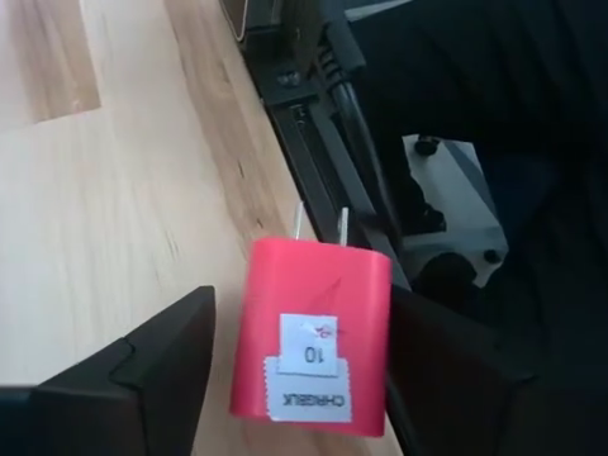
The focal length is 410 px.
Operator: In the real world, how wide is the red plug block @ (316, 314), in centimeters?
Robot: The red plug block @ (316, 314): about 3.3 cm.
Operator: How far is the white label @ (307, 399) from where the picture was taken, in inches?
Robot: 3.4 in or so.
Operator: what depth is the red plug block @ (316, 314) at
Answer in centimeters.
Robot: That's 9.3 cm.
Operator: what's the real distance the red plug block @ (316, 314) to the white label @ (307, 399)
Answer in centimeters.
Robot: Straight line: 1.8 cm.
